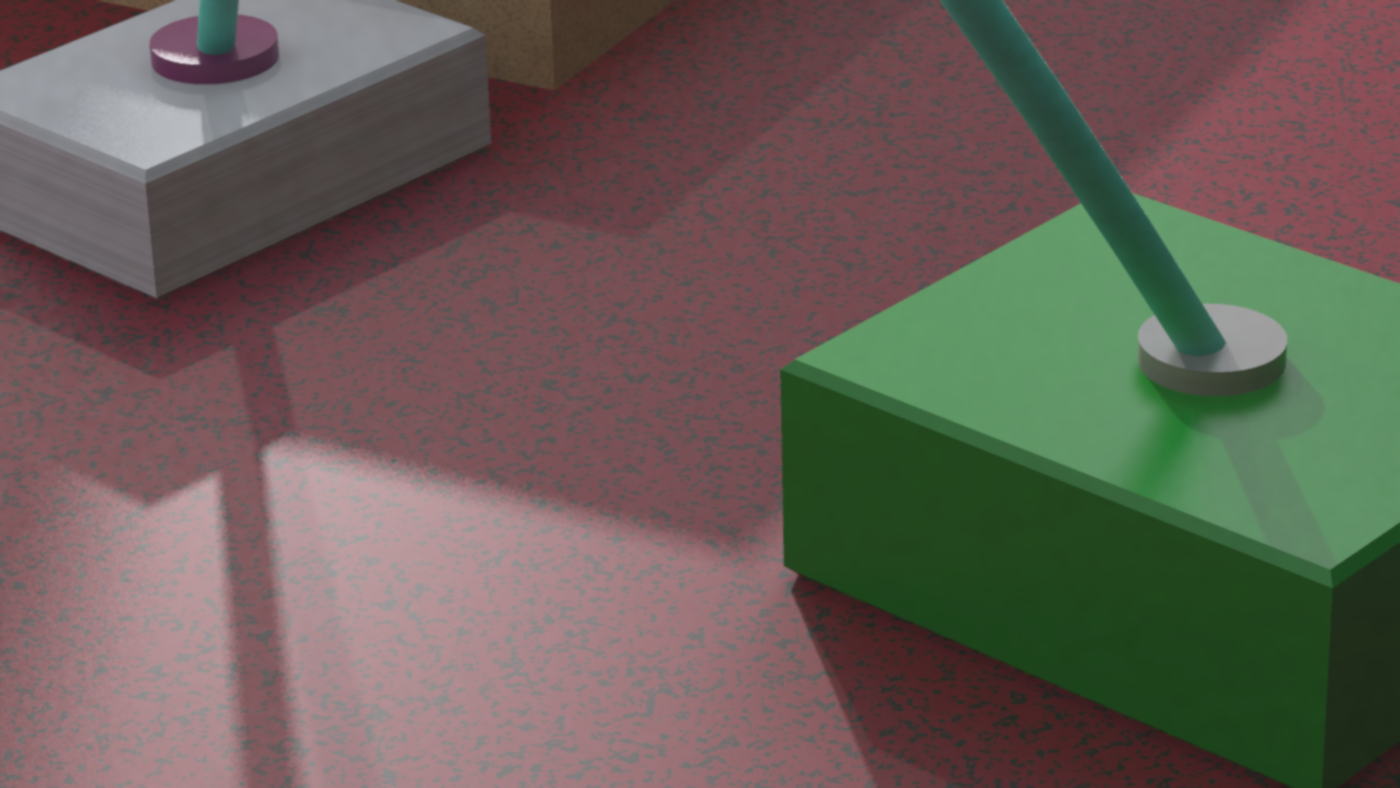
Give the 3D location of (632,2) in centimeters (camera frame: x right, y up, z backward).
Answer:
(-1.7, 9.7, -103.5)

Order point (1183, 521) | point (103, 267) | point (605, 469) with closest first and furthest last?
point (1183, 521) → point (605, 469) → point (103, 267)

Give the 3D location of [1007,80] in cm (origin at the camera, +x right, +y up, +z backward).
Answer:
(5.2, 5.3, -70.2)

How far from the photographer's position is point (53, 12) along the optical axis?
41.67 inches

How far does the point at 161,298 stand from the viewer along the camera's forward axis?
0.91 metres

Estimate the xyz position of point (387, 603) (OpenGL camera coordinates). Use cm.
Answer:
(-6.0, -4.0, -79.6)

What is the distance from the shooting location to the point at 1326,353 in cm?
77.6

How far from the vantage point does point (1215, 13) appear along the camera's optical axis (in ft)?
3.41

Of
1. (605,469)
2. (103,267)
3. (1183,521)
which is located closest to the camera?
(1183,521)

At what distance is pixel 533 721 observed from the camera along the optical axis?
0.76 m

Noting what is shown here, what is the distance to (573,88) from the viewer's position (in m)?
1.01

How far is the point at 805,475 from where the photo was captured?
78.7 cm

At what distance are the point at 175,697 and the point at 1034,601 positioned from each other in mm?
159

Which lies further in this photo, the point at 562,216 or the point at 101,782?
the point at 562,216

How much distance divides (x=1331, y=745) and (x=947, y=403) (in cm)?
9.6

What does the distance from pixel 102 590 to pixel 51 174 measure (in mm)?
148

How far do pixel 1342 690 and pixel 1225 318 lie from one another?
0.09 metres

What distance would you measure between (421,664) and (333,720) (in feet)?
0.08

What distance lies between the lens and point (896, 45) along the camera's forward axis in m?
1.03

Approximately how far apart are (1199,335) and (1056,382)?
0.03 meters

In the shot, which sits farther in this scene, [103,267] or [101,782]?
[103,267]

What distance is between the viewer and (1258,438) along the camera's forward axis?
29.45 inches
